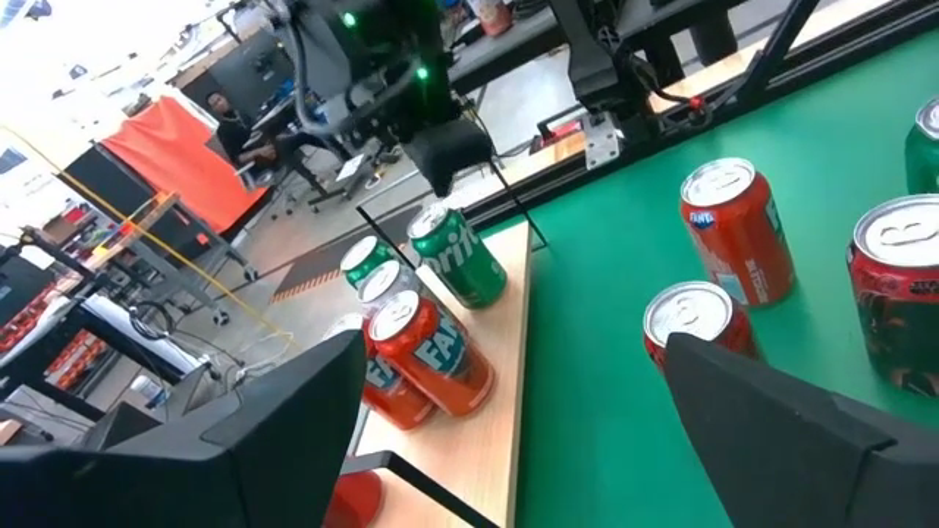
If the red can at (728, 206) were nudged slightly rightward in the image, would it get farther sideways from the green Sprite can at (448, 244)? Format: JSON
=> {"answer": "yes"}
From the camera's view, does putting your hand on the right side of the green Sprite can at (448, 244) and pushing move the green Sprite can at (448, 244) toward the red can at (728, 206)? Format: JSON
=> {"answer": "no"}
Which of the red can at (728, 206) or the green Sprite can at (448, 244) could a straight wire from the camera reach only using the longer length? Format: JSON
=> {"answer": "the green Sprite can"}
